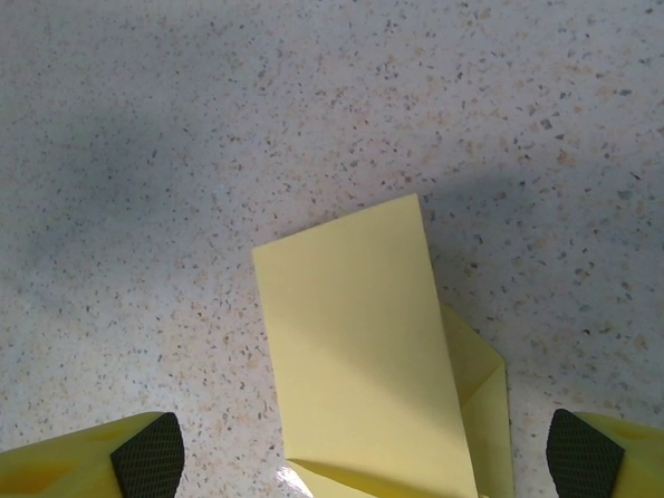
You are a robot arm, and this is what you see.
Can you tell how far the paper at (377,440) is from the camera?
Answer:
16.1 centimetres
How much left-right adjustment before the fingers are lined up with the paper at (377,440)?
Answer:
right 0.5 centimetres
